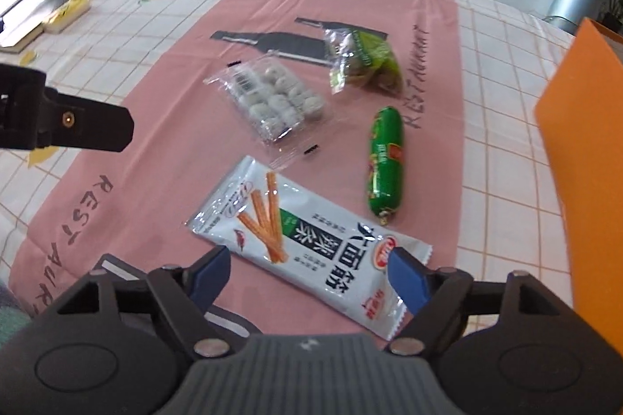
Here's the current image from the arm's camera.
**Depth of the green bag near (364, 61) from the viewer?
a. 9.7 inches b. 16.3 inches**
a

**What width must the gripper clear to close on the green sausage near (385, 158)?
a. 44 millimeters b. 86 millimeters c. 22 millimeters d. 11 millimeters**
c

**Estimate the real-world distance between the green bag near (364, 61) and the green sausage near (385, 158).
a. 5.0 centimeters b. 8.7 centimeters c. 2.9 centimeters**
b

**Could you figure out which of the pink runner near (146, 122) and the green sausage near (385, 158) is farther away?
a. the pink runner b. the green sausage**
a

